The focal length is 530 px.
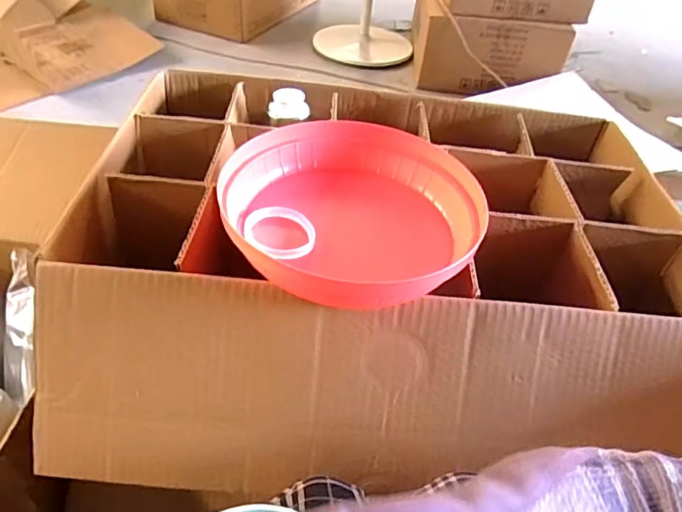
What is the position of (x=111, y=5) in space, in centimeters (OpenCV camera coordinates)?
(-88.4, -96.3, 205.6)

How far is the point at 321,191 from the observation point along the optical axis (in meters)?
0.532

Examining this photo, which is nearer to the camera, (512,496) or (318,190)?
(512,496)

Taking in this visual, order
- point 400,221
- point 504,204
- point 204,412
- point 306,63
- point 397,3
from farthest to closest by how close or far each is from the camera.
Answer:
point 397,3 > point 306,63 > point 504,204 > point 400,221 > point 204,412

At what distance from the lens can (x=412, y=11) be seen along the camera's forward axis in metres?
2.326

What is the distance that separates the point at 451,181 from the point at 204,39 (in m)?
1.868

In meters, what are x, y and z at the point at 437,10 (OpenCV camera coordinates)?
(0.322, -0.818, 1.782)

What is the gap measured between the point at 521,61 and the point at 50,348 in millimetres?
1845

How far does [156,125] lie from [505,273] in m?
0.427

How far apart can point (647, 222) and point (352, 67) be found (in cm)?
159.2

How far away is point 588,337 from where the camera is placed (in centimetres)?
44.9

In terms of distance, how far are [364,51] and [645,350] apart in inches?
72.48

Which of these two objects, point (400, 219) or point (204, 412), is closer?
point (204, 412)

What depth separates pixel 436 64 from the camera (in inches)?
73.49

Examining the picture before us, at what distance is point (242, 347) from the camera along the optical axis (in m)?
0.439

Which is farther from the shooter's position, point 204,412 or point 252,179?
point 252,179

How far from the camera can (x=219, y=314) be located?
0.434 meters

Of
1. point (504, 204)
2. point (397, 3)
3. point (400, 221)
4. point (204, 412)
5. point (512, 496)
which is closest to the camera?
point (512, 496)

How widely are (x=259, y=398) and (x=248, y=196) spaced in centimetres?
18.8

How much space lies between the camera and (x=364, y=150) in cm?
55.8

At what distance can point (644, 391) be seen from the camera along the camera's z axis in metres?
0.459

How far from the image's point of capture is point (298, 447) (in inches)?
17.76

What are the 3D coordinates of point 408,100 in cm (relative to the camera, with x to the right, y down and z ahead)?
(9.2, -21.1, 72.3)
